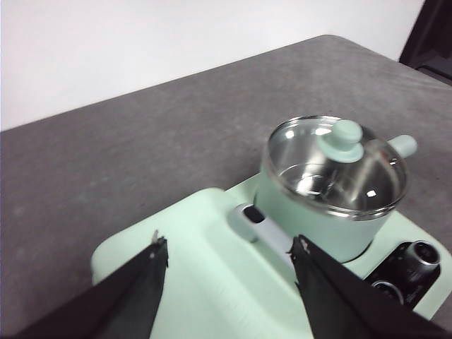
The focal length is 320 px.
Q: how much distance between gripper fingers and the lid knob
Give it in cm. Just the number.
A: 24.7
